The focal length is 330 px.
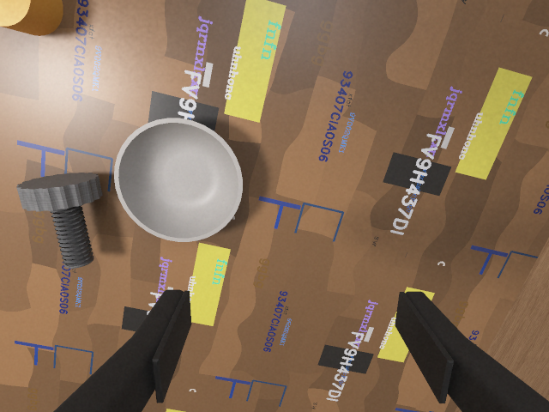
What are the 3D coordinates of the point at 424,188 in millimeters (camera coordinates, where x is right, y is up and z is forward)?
(117, 14, 260)

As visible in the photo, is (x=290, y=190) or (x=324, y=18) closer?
(x=324, y=18)

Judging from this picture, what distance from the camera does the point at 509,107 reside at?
0.243 metres

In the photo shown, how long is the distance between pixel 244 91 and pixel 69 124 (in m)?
0.128

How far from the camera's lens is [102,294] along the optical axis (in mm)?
283

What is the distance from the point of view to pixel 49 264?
27.3cm

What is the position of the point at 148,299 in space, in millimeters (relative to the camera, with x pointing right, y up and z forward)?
(-108, -80, 286)

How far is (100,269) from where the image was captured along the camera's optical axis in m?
0.276

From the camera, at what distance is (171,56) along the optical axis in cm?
22.7

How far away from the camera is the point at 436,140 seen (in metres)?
0.249

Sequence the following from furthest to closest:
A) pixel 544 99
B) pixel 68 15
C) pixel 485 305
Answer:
pixel 485 305 → pixel 544 99 → pixel 68 15

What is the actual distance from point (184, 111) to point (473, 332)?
0.314m

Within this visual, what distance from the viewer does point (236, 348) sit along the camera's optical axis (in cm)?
30.3

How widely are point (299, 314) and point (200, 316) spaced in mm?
87

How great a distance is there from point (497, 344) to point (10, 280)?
1.740m

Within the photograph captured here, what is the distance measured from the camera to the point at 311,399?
324 mm

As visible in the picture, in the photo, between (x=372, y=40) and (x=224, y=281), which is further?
(x=224, y=281)
